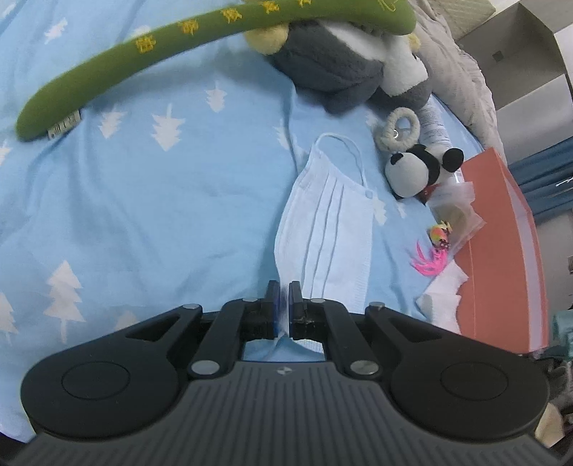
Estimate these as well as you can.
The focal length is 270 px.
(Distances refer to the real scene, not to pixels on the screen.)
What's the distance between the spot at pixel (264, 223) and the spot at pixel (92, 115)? around 7 inches
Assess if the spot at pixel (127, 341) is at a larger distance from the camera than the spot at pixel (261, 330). no
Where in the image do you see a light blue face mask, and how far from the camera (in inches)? (330, 229), 9 inches
